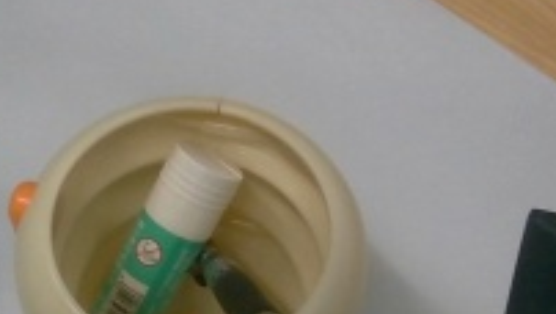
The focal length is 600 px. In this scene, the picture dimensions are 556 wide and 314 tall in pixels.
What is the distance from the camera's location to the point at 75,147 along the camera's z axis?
175 millimetres

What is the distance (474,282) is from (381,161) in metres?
0.071

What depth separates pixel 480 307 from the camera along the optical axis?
26.7 centimetres

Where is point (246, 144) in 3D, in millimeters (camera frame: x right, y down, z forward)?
(-11, -4, 205)

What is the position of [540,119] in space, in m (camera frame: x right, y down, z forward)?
(0.133, -0.018, 0.332)

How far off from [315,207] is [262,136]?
2.8cm

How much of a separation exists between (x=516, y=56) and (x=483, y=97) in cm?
3.9

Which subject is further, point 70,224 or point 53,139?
point 53,139

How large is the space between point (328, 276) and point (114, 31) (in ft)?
0.761

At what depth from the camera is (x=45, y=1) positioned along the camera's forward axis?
0.347 meters

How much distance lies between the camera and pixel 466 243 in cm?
28.5

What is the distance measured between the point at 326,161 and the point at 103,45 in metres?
0.195

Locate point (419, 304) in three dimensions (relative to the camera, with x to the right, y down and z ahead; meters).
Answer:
(0.060, 0.064, 0.264)

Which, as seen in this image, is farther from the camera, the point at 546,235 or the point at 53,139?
the point at 53,139

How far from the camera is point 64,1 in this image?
348mm

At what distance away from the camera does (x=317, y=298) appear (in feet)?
0.513

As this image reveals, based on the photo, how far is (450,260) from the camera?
0.914 ft

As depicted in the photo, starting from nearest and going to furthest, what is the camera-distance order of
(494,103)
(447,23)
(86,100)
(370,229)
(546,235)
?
(546,235) < (370,229) < (86,100) < (494,103) < (447,23)

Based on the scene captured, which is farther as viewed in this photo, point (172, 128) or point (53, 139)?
point (53, 139)

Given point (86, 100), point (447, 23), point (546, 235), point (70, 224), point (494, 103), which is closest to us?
point (546, 235)

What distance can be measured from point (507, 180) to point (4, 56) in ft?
0.887

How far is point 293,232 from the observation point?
0.226 metres

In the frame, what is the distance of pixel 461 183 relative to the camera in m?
0.303
